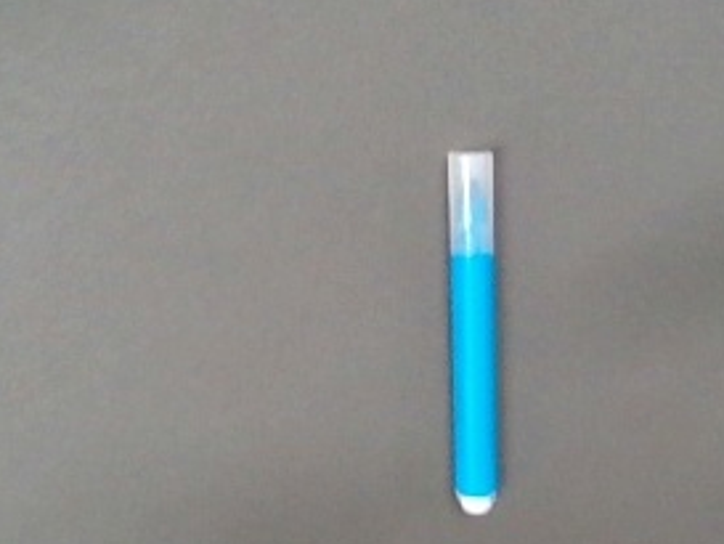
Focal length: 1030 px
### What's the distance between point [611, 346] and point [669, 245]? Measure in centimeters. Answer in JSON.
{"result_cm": 4.2}

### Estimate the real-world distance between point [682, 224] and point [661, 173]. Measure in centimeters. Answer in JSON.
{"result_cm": 2.0}

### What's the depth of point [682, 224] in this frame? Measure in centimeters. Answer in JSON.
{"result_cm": 36.8}

